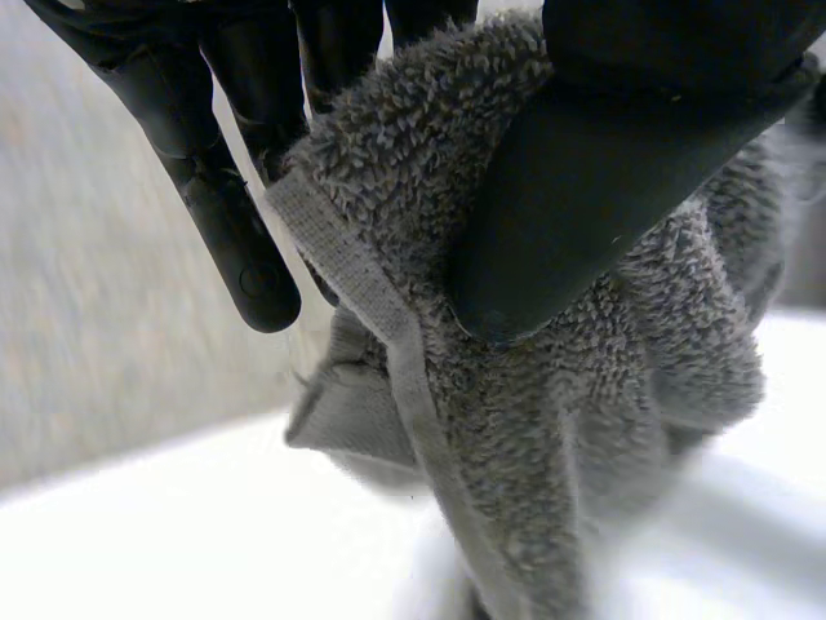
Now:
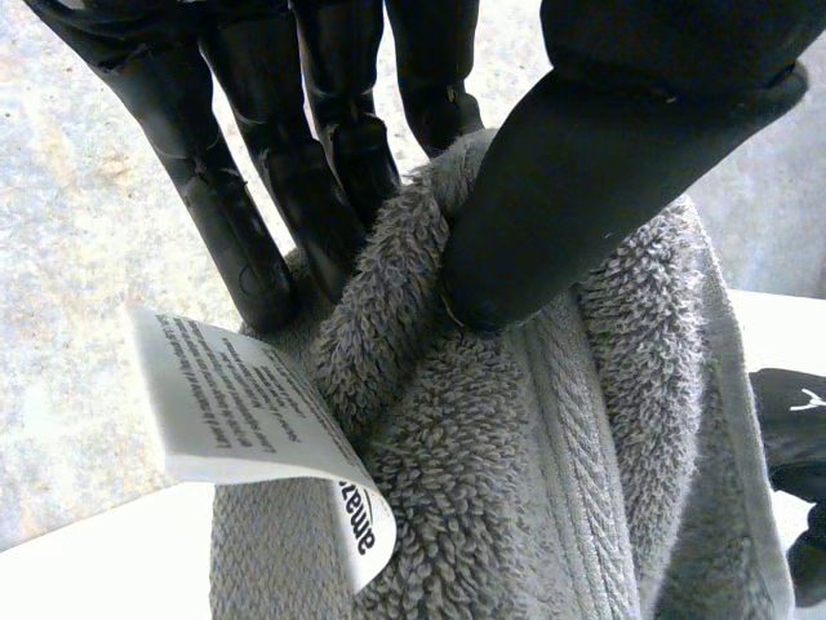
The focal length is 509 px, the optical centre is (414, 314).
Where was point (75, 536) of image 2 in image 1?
out of view
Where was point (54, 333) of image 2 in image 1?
out of view
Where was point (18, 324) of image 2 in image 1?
out of view
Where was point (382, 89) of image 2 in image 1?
hidden
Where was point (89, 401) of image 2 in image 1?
out of view
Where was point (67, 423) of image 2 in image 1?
out of view
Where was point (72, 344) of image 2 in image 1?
out of view
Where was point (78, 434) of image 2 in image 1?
out of view
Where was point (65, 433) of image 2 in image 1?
out of view
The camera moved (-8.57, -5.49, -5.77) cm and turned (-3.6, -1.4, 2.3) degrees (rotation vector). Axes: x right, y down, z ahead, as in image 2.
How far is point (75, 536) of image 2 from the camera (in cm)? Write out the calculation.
Same point in image 1: out of view, so can't triangulate
Depth ≈ 61.2 cm
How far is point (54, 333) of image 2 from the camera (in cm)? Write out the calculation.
Same point in image 1: out of view, so can't triangulate
Depth ≈ 60.3 cm
